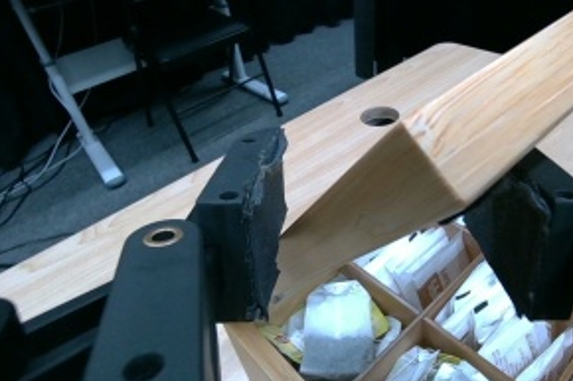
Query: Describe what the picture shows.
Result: A black gripper is at the wooden lid of a divided box filled with small packets, on a light wood table with a dark chair and white table legs in the background.
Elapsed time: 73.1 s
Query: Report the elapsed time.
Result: The elapsed time is 73.1 s.
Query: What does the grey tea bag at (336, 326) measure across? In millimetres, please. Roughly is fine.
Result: 37
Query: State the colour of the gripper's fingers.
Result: Black
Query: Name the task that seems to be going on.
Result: Opening or closing a wooden box
